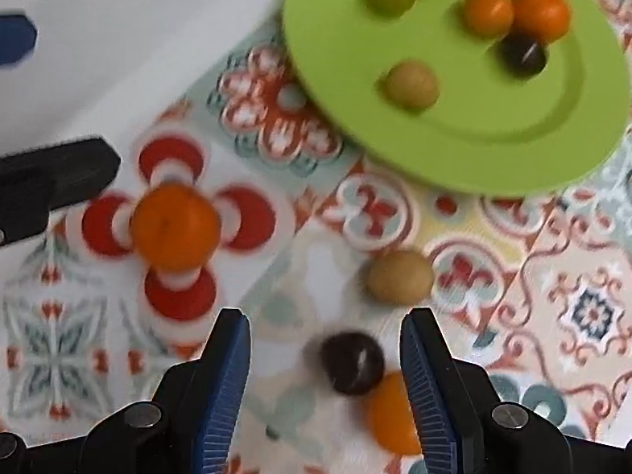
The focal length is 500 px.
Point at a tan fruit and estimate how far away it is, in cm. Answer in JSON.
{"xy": [401, 277], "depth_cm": 20.8}
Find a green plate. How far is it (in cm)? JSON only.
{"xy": [568, 142], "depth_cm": 25.1}
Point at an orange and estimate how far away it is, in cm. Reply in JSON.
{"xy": [175, 227], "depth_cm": 20.2}
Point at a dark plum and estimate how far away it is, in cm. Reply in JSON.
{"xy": [353, 361], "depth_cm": 19.4}
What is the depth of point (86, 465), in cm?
6.0
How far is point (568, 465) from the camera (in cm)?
6.0
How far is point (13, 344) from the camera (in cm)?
20.3
